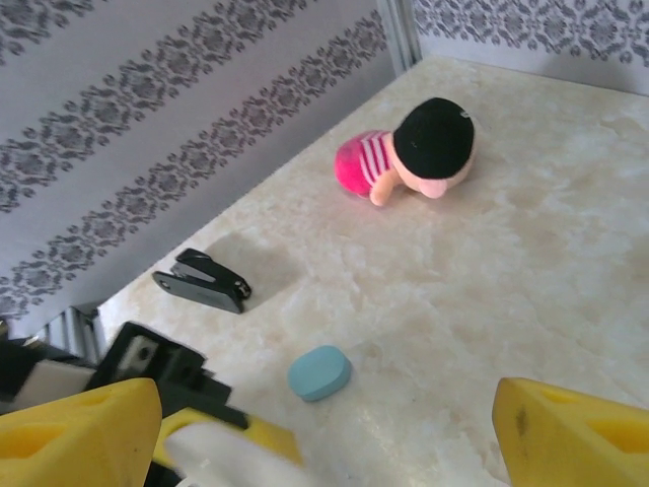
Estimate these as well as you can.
What's the depth to the pale blue pebble-shaped case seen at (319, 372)? Tell me briefly.
Answer:
372 mm.
How far must the arm move sideways so the gripper is aligned with the pale blue pebble-shaped case? Tell me briefly.
Answer:
4 mm to the left, approximately.
